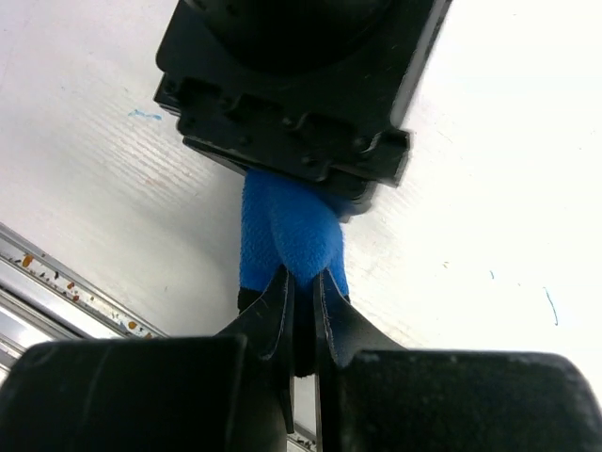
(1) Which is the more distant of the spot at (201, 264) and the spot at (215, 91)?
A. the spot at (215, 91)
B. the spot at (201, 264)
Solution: B
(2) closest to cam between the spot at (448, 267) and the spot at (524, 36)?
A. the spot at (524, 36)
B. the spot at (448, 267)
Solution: B
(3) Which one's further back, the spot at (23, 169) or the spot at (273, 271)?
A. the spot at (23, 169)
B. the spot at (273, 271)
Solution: A
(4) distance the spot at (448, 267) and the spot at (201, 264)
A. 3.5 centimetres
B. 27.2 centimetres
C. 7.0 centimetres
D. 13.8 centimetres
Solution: D
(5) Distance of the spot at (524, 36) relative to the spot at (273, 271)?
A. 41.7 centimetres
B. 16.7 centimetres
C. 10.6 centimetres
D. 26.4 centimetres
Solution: D
